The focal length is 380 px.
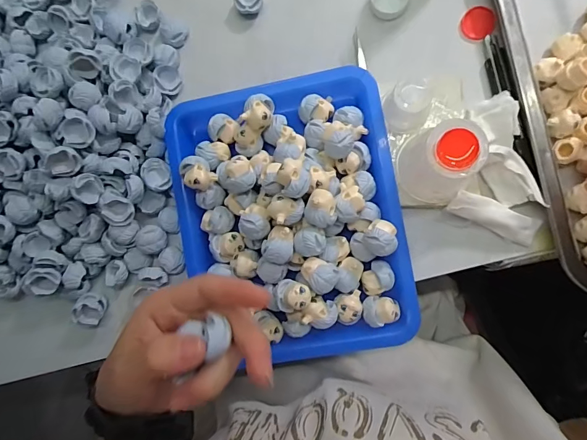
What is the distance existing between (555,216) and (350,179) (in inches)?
6.07

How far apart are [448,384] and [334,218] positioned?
182mm

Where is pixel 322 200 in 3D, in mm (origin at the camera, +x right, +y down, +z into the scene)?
(21, -14, 271)

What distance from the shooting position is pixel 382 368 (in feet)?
1.166

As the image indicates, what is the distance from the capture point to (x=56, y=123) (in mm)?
294

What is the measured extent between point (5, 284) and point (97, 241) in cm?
8.9

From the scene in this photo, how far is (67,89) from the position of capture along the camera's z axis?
0.302 m

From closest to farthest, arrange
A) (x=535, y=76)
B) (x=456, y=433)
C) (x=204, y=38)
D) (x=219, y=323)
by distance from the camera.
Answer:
1. (x=219, y=323)
2. (x=456, y=433)
3. (x=535, y=76)
4. (x=204, y=38)

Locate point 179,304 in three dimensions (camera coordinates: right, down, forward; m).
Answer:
(-0.062, 0.046, 0.210)

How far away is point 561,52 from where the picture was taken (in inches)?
11.48

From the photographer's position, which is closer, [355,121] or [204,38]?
[355,121]

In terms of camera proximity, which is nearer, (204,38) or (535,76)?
(535,76)

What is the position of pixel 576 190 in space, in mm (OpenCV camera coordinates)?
(211, -22, 286)

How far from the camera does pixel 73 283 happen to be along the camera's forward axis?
0.313 metres

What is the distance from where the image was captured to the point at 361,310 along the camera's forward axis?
29.5 cm

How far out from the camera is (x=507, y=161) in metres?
0.290

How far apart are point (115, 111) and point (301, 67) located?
0.157 m

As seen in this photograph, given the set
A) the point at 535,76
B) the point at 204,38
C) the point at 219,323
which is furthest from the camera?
the point at 204,38

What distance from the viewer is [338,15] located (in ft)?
1.060

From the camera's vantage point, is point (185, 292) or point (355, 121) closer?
point (185, 292)

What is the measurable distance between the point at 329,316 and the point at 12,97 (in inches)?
12.08

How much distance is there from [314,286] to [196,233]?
10.7cm

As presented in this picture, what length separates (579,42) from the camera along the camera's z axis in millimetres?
284
